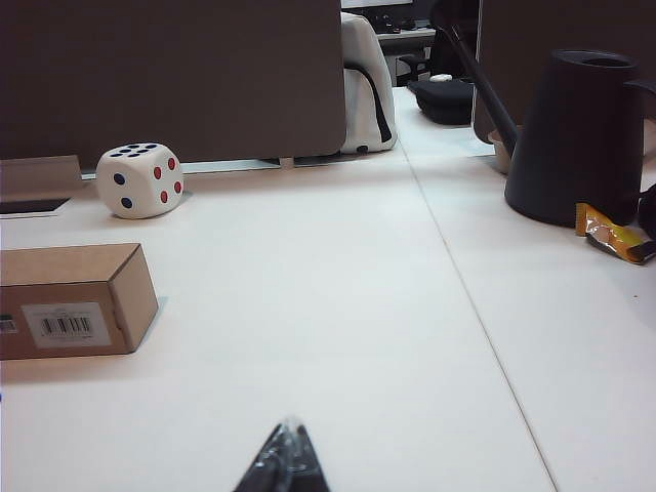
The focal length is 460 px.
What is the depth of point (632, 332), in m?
0.352
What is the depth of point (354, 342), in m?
0.361
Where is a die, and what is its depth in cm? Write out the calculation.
Position in the image: (140, 180)
Edges: (133, 143), (146, 218)
Apparent size = sqrt((146 - 133)**2 + (218 - 143)**2) = 76 px
Physical size ~ 10.5 cm
Depth = focal length * physical size / apparent size = 460 * 10.5 / 76 = 63.6 cm
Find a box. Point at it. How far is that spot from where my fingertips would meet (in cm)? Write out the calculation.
Where the fingertips would meet: pixel (290, 426), depth ~ 9.6 cm
Box: pixel (71, 299), depth ~ 34.6 cm
Forward = object depth - fingertip depth = 34.6 - 9.6 = 25.0 cm
Right of the fingertips ~ -18.5 cm
Down from the fingertips ~ 0.4 cm
Distance = sqrt(forward**2 + right**2 + down**2) = sqrt(25.0**2 + (-18.5)**2 + 0.4**2) = 31.1 cm
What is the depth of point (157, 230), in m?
0.577
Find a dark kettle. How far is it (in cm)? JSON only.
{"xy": [589, 133], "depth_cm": 47.7}
